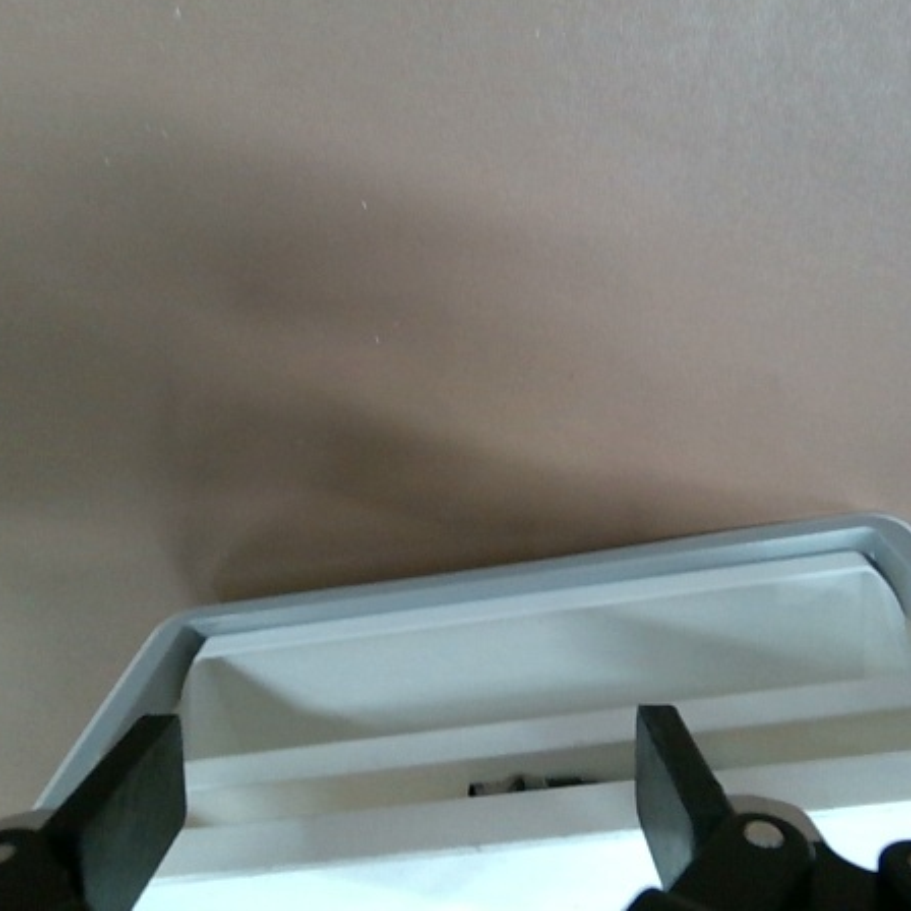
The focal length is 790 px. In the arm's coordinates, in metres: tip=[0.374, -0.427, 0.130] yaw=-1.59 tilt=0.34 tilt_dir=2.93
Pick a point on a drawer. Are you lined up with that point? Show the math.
Drawer: pixel (621, 637)
Spot straight below the gripper: (459, 451)
Error right in the picture ≈ 0.058 m
Error up in the picture ≈ -0.059 m
Picture right, in the arm's axes = (cos(yaw), sin(yaw)) = (cos(-1.59), sin(-1.59)) = (-0.019, -1.000)
Picture up, in the arm's axes = (-sin(yaw), cos(yaw)) = (1.000, -0.019)
Move = error right · picture right + error up · picture up = 0.058 · (-0.019, -1.000) + (-0.059) · (1.000, -0.019) = (-0.060, -0.057) m
Target = tip + move = (0.374, -0.427) + (-0.060, -0.057) = (0.314, -0.484) m
Distance to move = √((-0.060)² + (-0.057)²) = 0.083 m
Lined up (within 0.02 m)? 0.083 ≥ 0.02, so no
